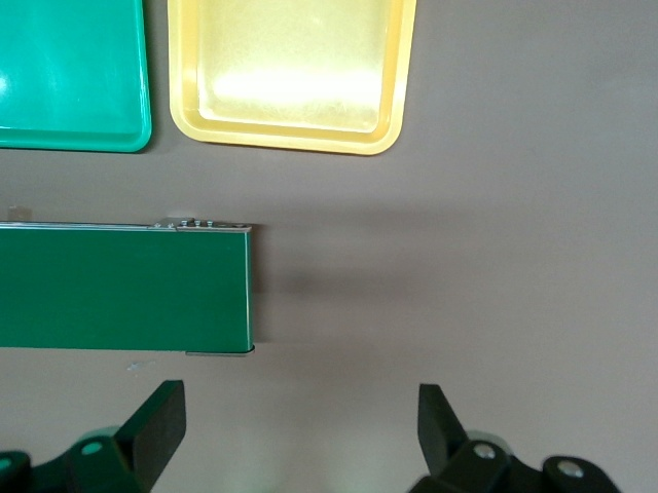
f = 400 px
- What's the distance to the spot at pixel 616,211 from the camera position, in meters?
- 0.508 meters
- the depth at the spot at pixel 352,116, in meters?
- 0.478 meters
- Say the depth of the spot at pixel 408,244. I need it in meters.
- 0.519 meters
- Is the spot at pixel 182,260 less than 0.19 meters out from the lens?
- No
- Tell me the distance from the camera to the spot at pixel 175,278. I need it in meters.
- 0.461 meters
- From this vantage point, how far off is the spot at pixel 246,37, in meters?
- 0.454 meters
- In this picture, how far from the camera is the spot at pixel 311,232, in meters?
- 0.515 meters
